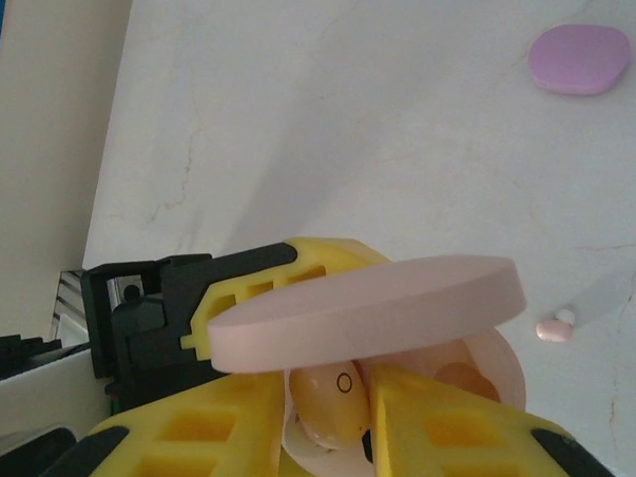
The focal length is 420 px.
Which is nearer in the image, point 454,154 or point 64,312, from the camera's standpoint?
point 454,154

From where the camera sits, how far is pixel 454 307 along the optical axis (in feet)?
0.206

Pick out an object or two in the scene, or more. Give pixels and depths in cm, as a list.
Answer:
- open peach case [365,310]: 6.2 cm

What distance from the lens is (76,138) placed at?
2.097ft

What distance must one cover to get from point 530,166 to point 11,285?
707mm

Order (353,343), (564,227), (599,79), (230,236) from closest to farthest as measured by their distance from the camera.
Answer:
(353,343), (599,79), (564,227), (230,236)

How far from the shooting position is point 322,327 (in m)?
0.063

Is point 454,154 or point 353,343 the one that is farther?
point 454,154

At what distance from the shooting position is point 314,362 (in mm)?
64

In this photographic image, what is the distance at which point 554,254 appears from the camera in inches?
11.64

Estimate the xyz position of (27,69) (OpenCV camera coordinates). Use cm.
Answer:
(-39.9, -23.3, 56.6)

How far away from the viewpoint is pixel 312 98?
417 mm

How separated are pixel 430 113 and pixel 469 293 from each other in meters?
0.315

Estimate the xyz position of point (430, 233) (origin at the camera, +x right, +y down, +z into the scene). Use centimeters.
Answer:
(9.4, -0.4, 34.6)

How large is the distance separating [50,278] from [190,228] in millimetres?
323

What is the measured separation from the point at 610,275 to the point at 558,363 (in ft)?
0.232

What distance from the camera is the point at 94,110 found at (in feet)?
2.130

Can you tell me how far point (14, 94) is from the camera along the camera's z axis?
56.0 cm
